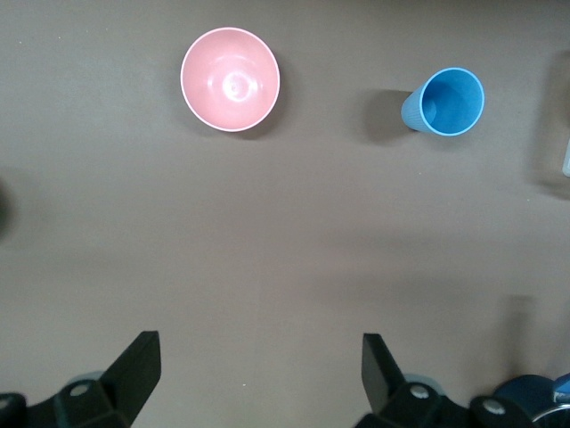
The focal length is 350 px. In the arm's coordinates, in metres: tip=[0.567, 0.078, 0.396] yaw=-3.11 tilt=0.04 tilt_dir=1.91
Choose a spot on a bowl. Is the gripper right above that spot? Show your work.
Bowl: pixel (229, 79)
Where the gripper would land: (275, 214)
Gap right in the picture ≈ -0.063 m
Gap up in the picture ≈ 0.204 m
Picture right, in the arm's axes = (cos(yaw), sin(yaw)) = (cos(-3.11), sin(-3.11)) = (-1.000, -0.032)
Picture up, in the arm's axes = (-sin(yaw), cos(yaw)) = (0.032, -1.000)
Move = gap right * picture right + gap up * picture up = -0.063 * (-1.000, -0.032) + 0.204 * (0.032, -1.000) = (0.070, -0.202) m
New position = tip + move = (0.567, 0.078) + (0.070, -0.202) = (0.637, -0.124) m
Length of the move = sqrt(0.070^2 + (-0.202)^2) = 0.214 m
Lined up (within 0.02 m)? 0.214 >= 0.02, so no
